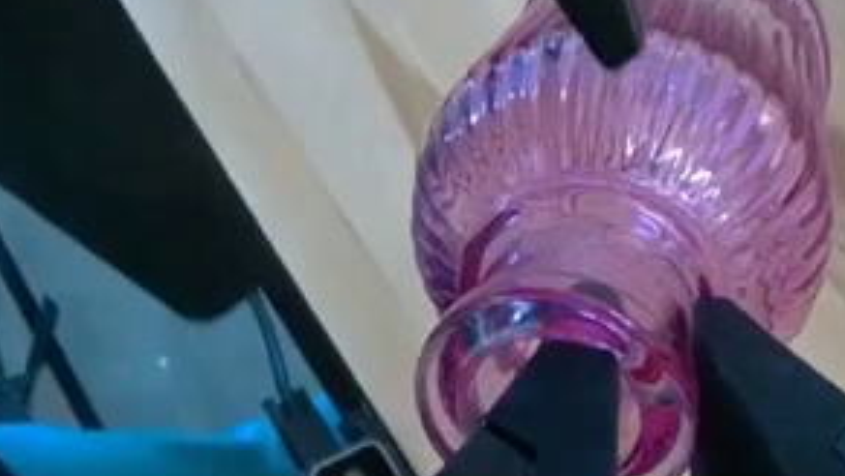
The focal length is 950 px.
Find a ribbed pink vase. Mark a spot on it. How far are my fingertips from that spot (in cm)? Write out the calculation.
Where the fingertips would meet: pixel (646, 345), depth ~ 10.9 cm
Ribbed pink vase: pixel (617, 184), depth ~ 11.4 cm
Forward = object depth - fingertip depth = 11.4 - 10.9 = 0.5 cm
Right of the fingertips ~ -0.3 cm
Down from the fingertips ~ -1.9 cm
Straight-line distance = sqrt(forward**2 + right**2 + down**2) = sqrt(0.5**2 + (-0.3)**2 + (-1.9)**2) = 2.0 cm
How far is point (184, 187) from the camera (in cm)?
11.0
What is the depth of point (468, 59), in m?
0.41
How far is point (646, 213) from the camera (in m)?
0.11
